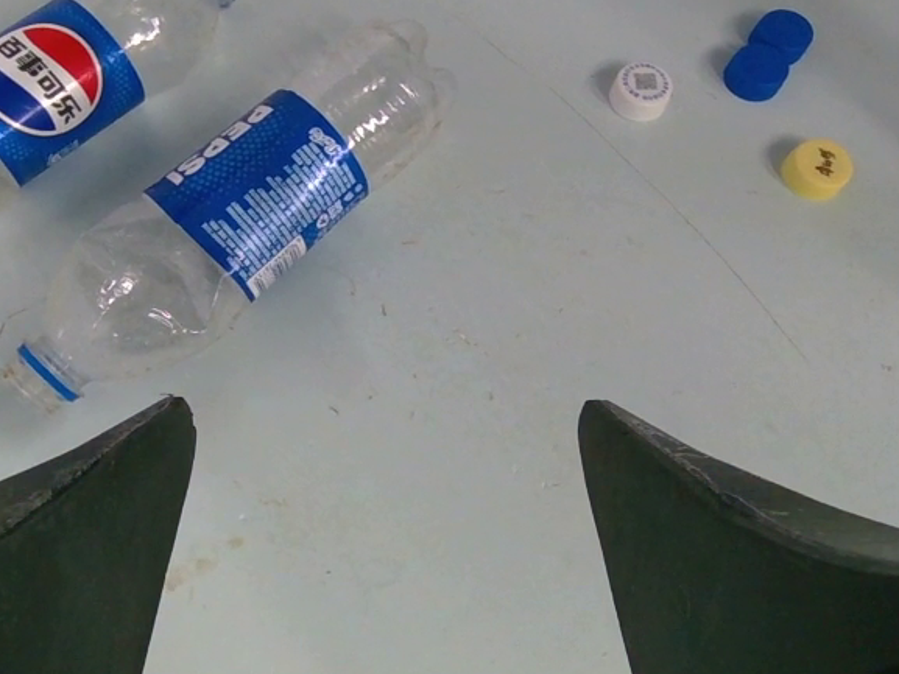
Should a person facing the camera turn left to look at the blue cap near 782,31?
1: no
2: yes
2
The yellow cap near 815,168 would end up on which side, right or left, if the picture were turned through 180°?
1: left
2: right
1
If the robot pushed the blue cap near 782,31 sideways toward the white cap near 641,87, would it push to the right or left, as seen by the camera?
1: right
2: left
2
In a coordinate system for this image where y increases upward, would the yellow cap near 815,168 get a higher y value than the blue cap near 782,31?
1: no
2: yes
1
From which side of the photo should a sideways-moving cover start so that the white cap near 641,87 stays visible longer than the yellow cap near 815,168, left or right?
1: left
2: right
2
